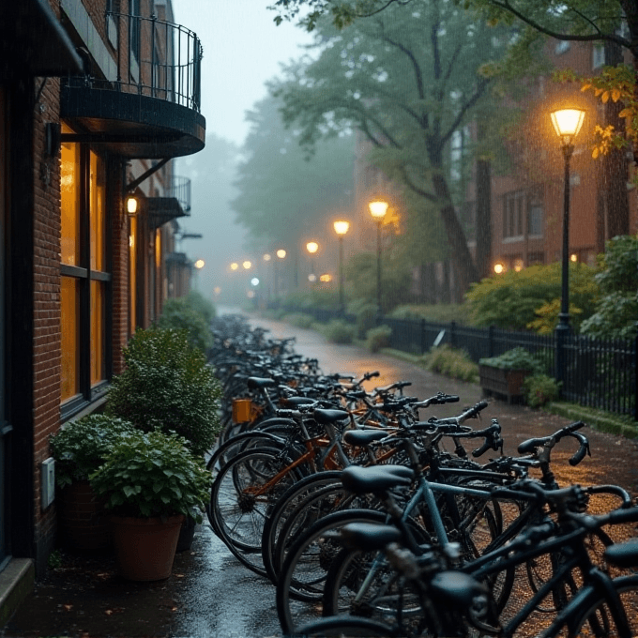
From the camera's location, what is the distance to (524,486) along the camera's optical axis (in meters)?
3.89

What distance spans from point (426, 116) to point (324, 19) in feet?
16.7

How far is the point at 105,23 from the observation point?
10.0 metres

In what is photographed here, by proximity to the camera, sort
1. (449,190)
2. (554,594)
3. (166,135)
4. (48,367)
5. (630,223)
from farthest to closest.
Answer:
(449,190) → (630,223) → (166,135) → (48,367) → (554,594)

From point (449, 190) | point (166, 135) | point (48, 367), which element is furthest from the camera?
point (449, 190)

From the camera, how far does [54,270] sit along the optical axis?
22.0 feet

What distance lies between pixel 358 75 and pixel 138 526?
95.7ft

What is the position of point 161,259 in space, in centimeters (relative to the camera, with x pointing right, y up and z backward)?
(-397, 151, -2345)

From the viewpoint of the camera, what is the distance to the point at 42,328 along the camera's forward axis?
6.23 meters

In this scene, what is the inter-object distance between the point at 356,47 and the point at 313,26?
20935 millimetres

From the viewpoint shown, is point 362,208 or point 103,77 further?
point 362,208

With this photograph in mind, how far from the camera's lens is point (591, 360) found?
14586 millimetres

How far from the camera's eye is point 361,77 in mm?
33125

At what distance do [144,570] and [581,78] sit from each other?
9996 millimetres

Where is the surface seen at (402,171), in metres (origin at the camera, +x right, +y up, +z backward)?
(2.91, 5.18, -32.53)

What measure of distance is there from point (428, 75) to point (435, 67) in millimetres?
1255

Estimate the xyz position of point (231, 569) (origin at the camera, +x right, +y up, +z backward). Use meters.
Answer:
(-0.61, -1.74, -6.44)

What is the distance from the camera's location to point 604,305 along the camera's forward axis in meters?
14.8

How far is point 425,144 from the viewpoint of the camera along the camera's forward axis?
110 feet

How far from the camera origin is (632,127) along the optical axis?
1128 cm

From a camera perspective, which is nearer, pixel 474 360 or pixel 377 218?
pixel 474 360

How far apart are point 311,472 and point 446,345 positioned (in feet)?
55.2

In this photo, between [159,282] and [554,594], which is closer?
[554,594]
